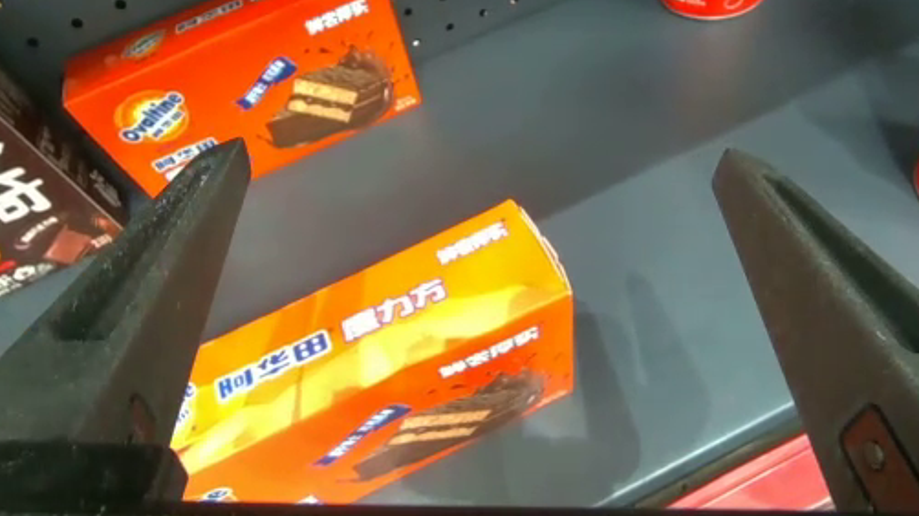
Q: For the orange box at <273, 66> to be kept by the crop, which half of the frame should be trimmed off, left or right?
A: Right
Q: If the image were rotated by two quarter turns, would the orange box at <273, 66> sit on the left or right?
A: Right
